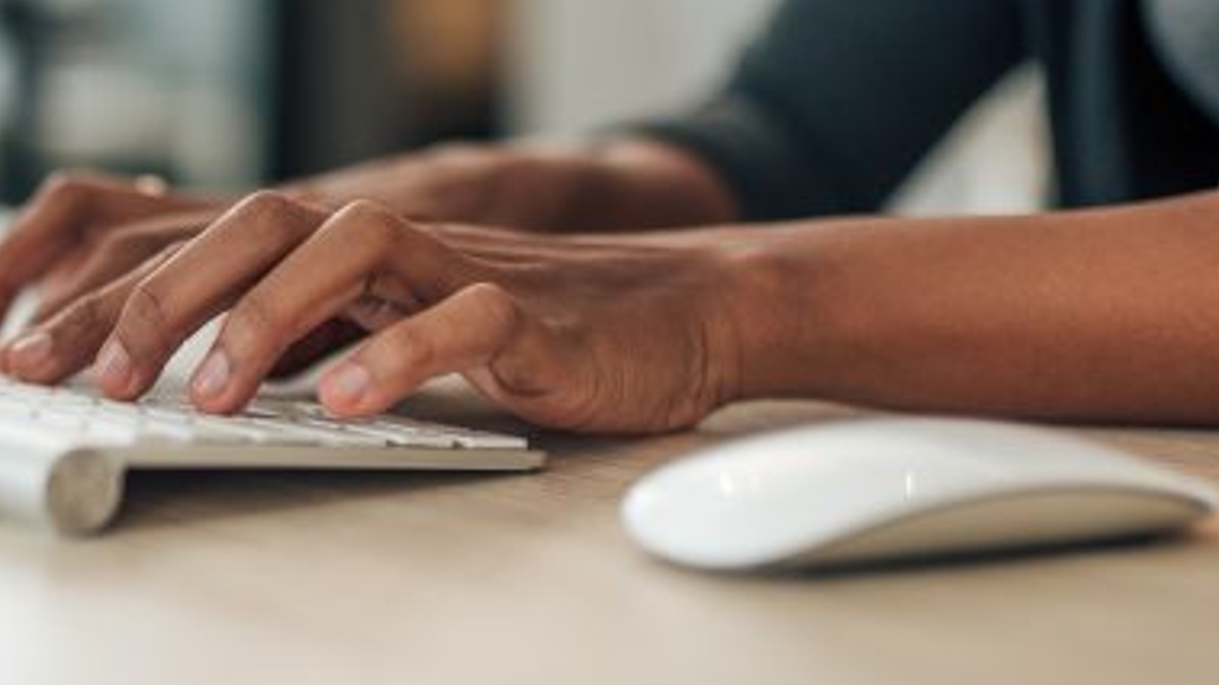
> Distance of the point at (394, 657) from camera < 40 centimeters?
No.
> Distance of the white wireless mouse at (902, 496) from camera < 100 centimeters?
Yes.
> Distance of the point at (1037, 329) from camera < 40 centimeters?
No.
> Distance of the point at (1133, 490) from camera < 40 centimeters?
No.
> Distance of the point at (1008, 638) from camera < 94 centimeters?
Yes.
